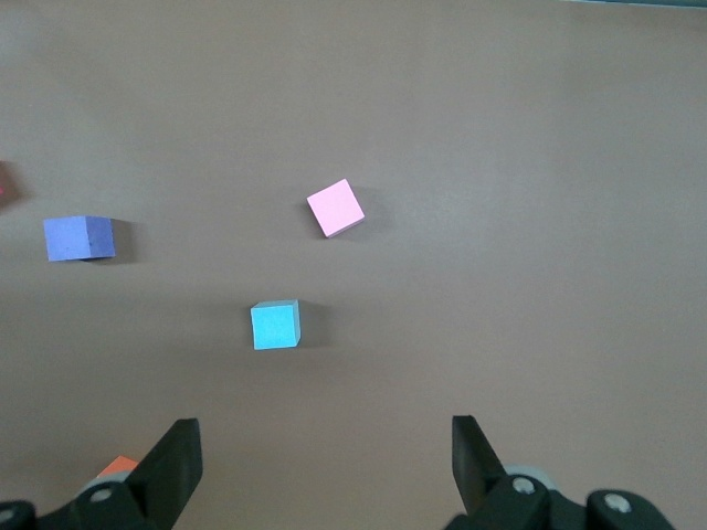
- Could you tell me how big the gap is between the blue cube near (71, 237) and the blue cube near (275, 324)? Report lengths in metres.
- 0.23 m.
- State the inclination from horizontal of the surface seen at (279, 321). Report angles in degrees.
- 1°.
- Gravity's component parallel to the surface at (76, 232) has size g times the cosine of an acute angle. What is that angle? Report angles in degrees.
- 90°.
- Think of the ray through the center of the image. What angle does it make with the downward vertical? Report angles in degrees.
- 4°.
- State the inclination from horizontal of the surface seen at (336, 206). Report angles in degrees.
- 1°.
